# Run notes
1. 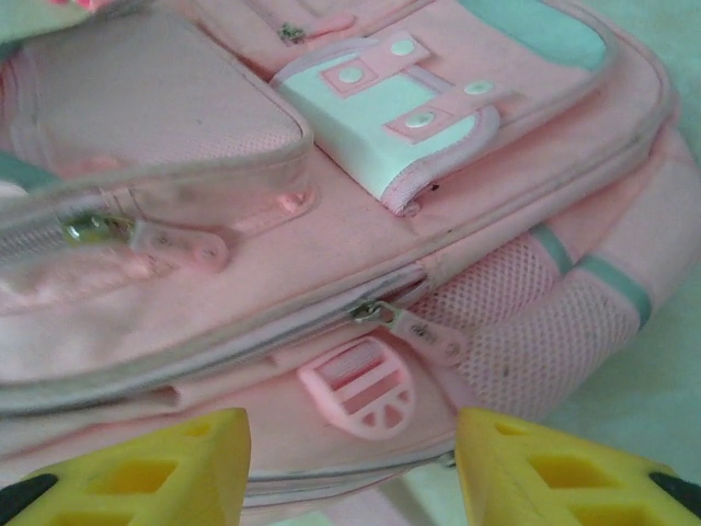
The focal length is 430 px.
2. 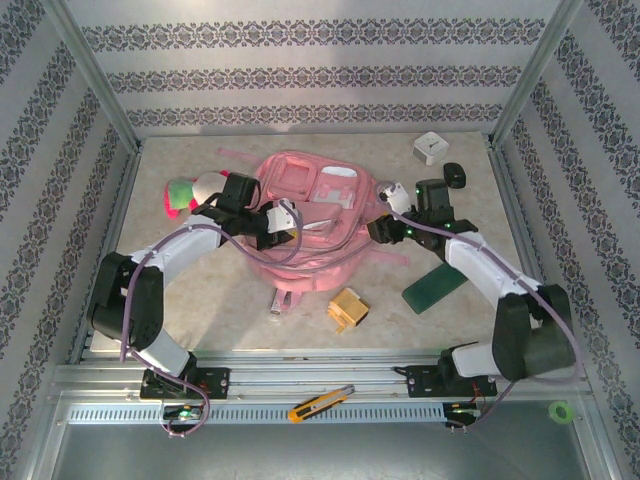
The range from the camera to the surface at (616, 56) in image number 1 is 0.21 metres.
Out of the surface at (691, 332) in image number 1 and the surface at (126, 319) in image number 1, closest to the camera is the surface at (126, 319) in image number 1.
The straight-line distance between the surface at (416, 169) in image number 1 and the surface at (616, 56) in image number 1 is 0.13 metres.
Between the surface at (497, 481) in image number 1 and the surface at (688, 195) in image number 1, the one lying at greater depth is the surface at (688, 195) in image number 1.
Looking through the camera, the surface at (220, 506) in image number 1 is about 0.07 metres away.
